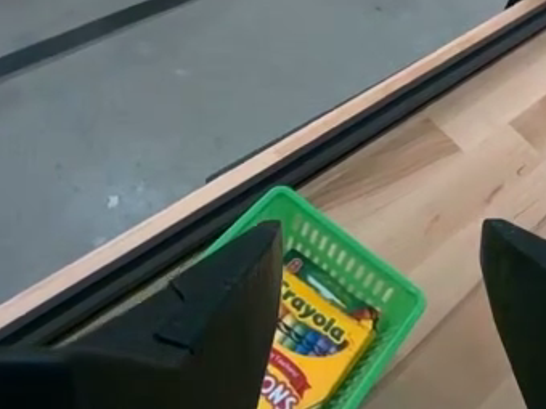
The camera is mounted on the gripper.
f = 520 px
Relative to the jaws and in their own frame, the yellow crayon box seen at <309, 334> is 2.7 cm left, 14.4 cm down and 14.3 cm forward.
Ignoring sideways offset, the green basket seen at <358, 267> is ahead of the fingertips along the tool axis by 16.8 cm.
Viewed through the wrist-mounted camera, the green basket seen at <358, 267> is displaced vertically from the gripper's boresight by 11.6 cm down.
